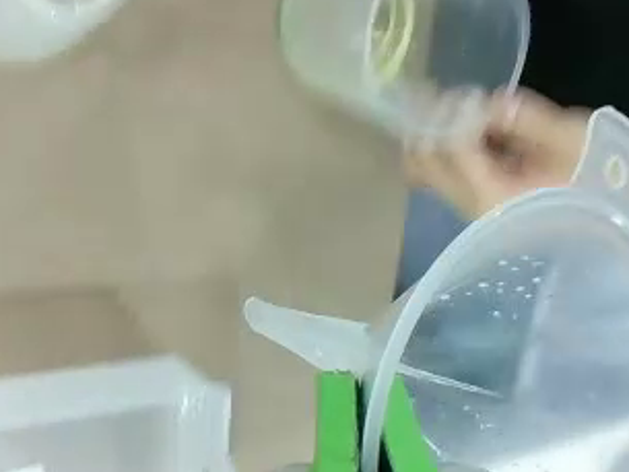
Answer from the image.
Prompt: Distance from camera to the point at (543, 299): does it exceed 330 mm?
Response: Nope.

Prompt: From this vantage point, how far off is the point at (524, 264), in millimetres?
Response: About 177 mm from the camera.

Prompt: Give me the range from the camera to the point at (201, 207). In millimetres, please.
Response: I'd say 514 mm.

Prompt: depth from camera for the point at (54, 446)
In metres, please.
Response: It's 0.51 m away.

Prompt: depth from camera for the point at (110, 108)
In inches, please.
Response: I'd estimate 18 in.

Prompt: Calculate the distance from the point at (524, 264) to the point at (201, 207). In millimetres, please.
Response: Roughly 362 mm in a straight line.

